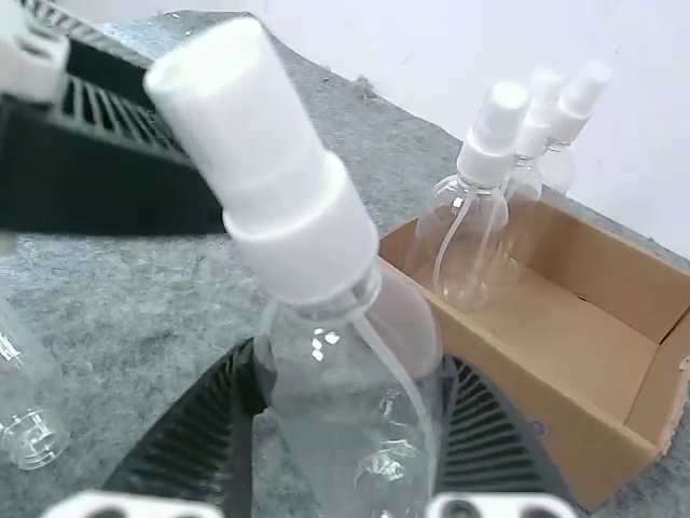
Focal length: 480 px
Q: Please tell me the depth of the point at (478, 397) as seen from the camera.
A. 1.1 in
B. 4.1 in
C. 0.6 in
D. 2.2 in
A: B
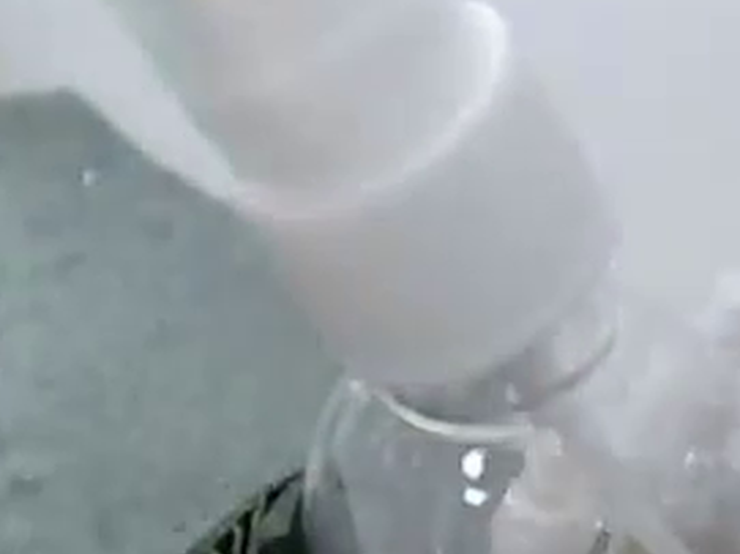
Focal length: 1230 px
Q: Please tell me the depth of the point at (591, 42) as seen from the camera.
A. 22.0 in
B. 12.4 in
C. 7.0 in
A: A
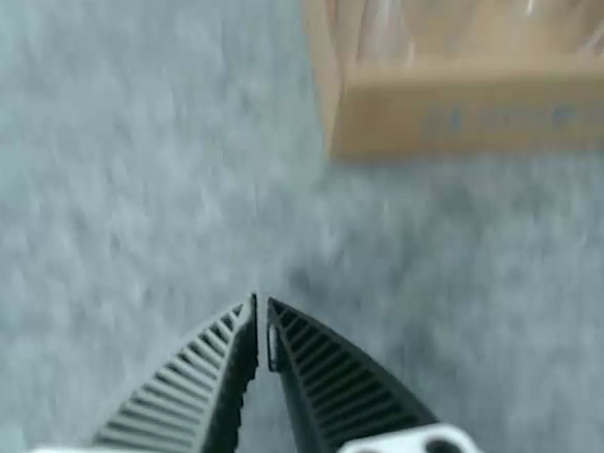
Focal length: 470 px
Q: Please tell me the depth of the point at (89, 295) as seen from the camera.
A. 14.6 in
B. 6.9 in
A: B
